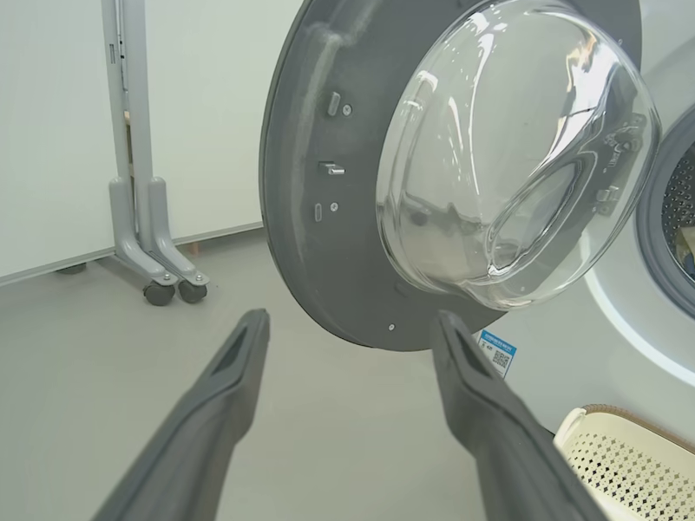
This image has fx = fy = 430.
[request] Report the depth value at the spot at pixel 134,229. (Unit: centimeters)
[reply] 100.3cm
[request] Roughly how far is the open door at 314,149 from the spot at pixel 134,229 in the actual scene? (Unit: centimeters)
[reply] 84.7cm
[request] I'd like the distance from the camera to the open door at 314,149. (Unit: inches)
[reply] 12.1in
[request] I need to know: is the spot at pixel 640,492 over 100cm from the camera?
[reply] No
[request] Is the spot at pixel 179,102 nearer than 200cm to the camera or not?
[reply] Yes
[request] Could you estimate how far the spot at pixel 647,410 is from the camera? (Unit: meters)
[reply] 0.587m
